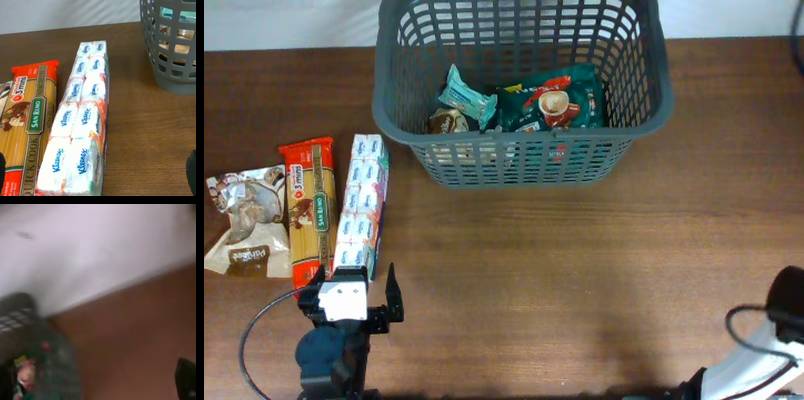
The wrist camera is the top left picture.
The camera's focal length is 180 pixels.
<question>For point <5, 98> and the red spaghetti pack at pixel <28, 120>, whose distance to the camera is larger? Answer in a sentence.</question>
<answer>Of the two, point <5, 98> and the red spaghetti pack at pixel <28, 120>, the farther is point <5, 98>.</answer>
<question>For point <12, 34> and point <3, 121>, whose distance to the camera is larger? Answer in a sentence.</question>
<answer>Of the two, point <12, 34> and point <3, 121>, the farther is point <12, 34>.</answer>
<question>For point <158, 122> and point <6, 152>, whose distance to the camera is larger? Answer in a sentence.</question>
<answer>Of the two, point <158, 122> and point <6, 152>, the farther is point <158, 122>.</answer>
<question>how far away is point <163, 29> from the camera in this shot
No need to be exact. Answer in a sentence.</question>
<answer>In this image, the depth of point <163, 29> is roughly 0.25m.</answer>
<question>Depth of point <37, 161> from the viewer? No need to be exact. Answer in a sentence.</question>
<answer>In camera coordinates, point <37, 161> has a depth of 0.22m.</answer>
<question>For the log: distance between point <5, 98> and the red spaghetti pack at pixel <28, 120>? No need to be exact. Answer in a sentence.</question>
<answer>A string stretched from point <5, 98> to the red spaghetti pack at pixel <28, 120> would measure 0.09m.</answer>
<question>What's the distance between point <6, 152> and point <3, 121>? No need to be exact. Answer in a sentence.</question>
<answer>The Euclidean distance from point <6, 152> to point <3, 121> measures 0.06m.</answer>
